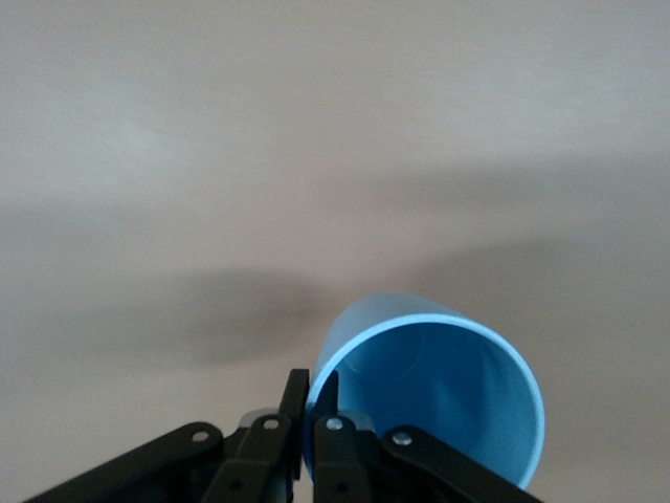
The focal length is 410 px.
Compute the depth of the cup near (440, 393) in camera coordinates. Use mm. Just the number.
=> 203
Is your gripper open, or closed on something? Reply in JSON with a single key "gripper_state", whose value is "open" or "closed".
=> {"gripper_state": "closed"}
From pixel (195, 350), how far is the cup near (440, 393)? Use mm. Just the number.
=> 207
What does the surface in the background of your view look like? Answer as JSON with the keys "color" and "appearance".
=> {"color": "pale greyish beige", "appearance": "plain and smooth, with soft blurry shadows"}
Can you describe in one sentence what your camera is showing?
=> A black gripper is holding a light blue cup by its rim, with a plain, pale surface marked by soft shadows behind it.
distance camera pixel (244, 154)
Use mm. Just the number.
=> 293
